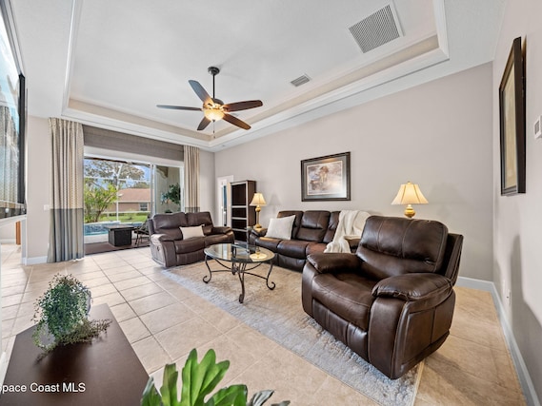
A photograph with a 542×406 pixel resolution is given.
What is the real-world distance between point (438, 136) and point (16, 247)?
9511 millimetres

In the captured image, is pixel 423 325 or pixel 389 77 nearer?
pixel 423 325

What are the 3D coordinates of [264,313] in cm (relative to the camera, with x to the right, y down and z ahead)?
(-8, 115, 233)

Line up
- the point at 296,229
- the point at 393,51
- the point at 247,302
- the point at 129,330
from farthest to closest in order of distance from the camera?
the point at 296,229, the point at 393,51, the point at 247,302, the point at 129,330

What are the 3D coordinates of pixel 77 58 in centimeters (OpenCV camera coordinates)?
(-262, -195, 289)

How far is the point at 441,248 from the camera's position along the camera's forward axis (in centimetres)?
184

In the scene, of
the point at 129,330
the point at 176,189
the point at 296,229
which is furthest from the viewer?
the point at 176,189

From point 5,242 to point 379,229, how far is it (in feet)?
31.6

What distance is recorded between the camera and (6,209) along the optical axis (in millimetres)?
878

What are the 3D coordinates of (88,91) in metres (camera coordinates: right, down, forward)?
(-3.22, -1.95, 3.78)

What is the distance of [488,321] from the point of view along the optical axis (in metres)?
2.21

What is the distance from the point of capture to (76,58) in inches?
114

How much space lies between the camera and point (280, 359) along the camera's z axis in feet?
5.44

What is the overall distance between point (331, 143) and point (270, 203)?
6.56 ft

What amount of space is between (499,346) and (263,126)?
4.60 m

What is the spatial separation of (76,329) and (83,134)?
4939 millimetres

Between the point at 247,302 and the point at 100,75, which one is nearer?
the point at 247,302

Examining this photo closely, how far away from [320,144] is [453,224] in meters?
2.47

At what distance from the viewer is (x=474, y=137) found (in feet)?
9.62

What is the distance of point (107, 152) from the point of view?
4.89 meters

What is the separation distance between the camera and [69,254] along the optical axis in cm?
427

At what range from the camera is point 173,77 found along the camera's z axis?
342cm
